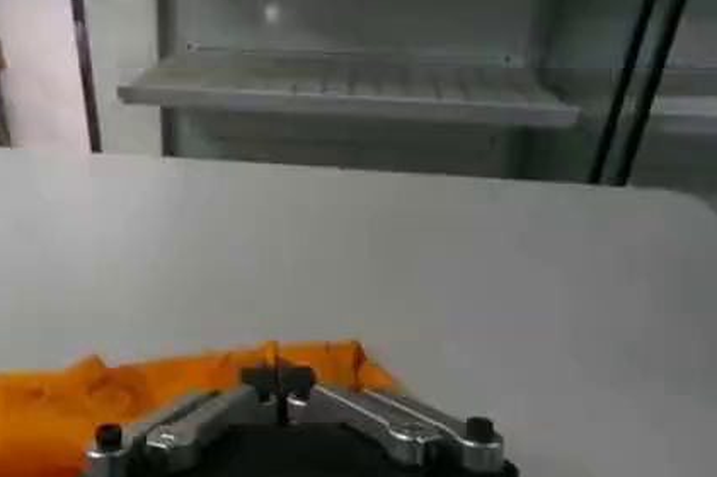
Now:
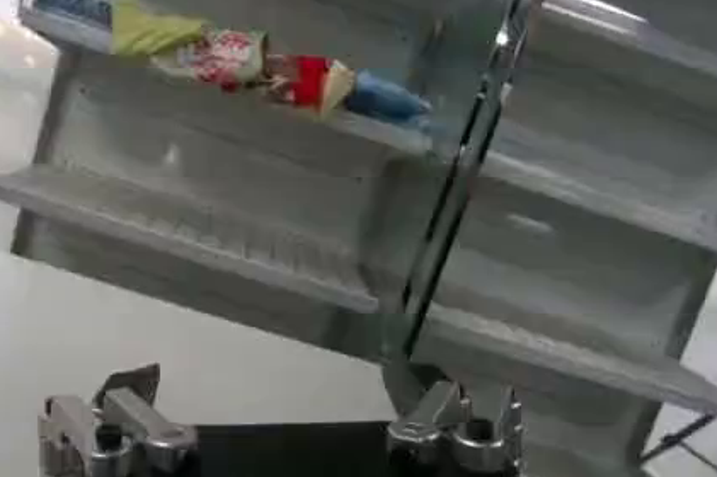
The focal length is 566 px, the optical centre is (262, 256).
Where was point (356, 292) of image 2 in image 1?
[548, 105]
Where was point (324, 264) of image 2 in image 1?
[498, 83]
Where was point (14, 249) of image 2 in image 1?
[165, 151]
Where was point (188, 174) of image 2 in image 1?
[319, 22]
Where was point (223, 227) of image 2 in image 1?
[372, 70]
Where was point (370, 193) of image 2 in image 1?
out of view
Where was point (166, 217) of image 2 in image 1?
[309, 76]
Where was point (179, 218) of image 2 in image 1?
[323, 74]
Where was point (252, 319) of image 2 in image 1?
[422, 163]
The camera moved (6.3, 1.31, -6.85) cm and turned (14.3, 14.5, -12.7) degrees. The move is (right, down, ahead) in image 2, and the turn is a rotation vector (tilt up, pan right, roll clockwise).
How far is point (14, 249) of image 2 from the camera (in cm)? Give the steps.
Match in image 1: (165, 151)
Lens distortion: small
Corrected for the turn = (165, 151) rotated by (-14.3, -14.5, 12.7) degrees = (23, 254)
Parallax in x = 23 - 14 = 9 px, too small to triangulate
Depth: about 155.0 cm
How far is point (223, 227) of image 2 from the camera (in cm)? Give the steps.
Match in image 1: (372, 70)
Lens distortion: small
Corrected for the turn = (372, 70) rotated by (-14.3, -14.5, 12.7) degrees = (247, 231)
Parallax in x = 247 - 223 = 24 px
Pixels from centre = 247 - 262 = -15 px
Depth = (focal length * move right - pixels from centre * move ahead) / parallax = (566 * 6.3 - (-15) * (-6.85)) / 24 = (3565.8 - 102.75) / 24 = 3463.05 / 24 = 144.3 cm
